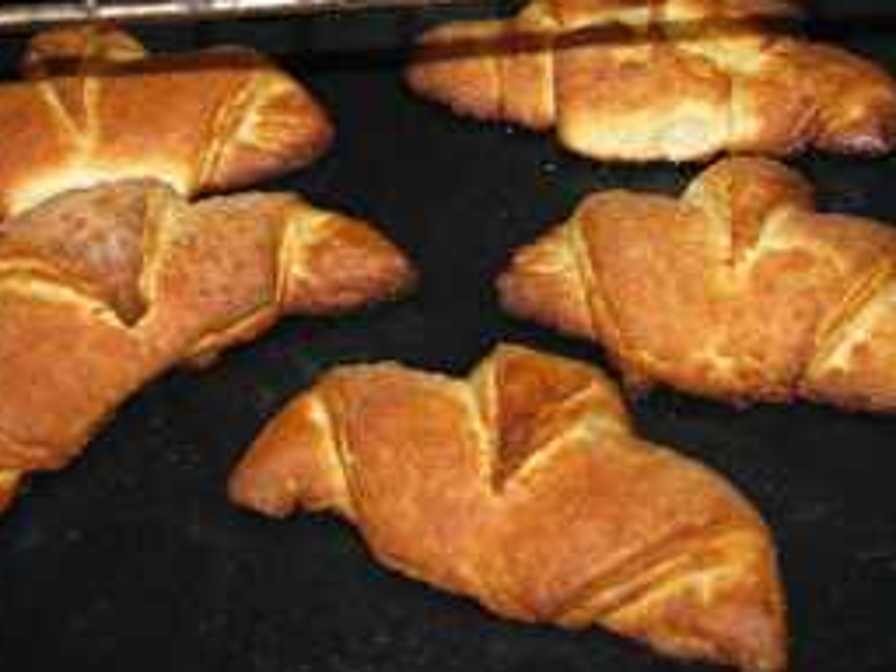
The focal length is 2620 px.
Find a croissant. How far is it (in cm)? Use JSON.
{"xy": [533, 505], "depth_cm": 63.5}
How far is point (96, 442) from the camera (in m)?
0.678
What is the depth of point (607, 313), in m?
0.683
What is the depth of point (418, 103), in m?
0.772
